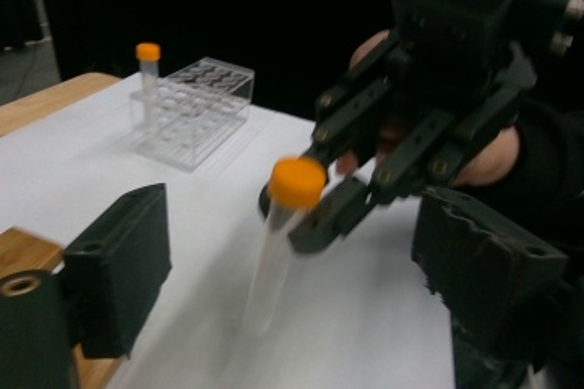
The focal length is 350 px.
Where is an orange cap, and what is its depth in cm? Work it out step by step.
Pixel: (299, 174)
Opposite edges: (270, 183), (325, 183)
Span in pixels = 325 - 270 = 55 px
True span ≈ 2.1 cm
Distance from the camera = focal length × true span / span in pixels = 350 × 2.1 / 55 = 13.4 cm
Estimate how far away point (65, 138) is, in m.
0.419
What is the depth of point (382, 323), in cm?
27.8
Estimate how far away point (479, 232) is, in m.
0.076
